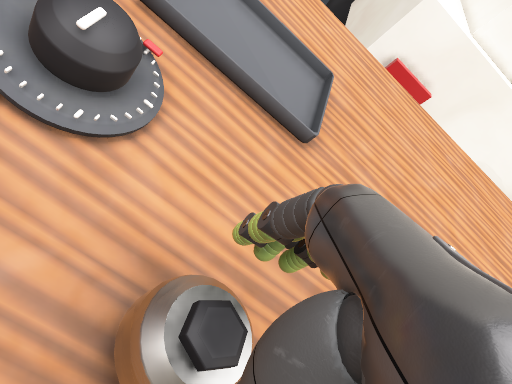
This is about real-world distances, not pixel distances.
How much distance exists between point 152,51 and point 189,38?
66 mm

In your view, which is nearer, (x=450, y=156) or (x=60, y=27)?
(x=60, y=27)

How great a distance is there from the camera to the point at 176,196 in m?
0.276

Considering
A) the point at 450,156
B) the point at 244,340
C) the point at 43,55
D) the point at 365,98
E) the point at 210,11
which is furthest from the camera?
the point at 450,156

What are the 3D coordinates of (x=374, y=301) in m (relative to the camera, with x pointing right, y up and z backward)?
(0.027, -0.025, -0.088)

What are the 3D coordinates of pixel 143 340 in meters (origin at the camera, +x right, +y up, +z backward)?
(-0.051, -0.068, -0.175)

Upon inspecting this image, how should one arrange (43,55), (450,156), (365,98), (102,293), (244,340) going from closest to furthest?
(244,340) → (102,293) → (43,55) → (365,98) → (450,156)

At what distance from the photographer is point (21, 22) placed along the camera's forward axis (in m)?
0.248

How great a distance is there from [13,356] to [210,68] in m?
0.281

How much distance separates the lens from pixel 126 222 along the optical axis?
24.3cm

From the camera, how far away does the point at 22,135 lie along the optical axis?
227 mm

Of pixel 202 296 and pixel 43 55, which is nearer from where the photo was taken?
pixel 202 296

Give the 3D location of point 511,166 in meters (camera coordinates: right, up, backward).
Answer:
(1.167, 0.117, -1.755)

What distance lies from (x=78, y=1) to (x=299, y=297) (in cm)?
25.6

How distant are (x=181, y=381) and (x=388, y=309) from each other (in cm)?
12.2

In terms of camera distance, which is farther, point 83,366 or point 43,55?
point 43,55

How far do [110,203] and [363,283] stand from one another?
0.620 ft

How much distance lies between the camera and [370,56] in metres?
0.666

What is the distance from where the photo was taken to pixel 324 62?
21.14 inches

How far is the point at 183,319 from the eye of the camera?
0.604ft

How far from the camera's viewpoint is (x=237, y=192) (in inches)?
12.43

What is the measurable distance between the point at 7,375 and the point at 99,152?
13.5cm

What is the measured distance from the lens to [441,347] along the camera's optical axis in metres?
0.071
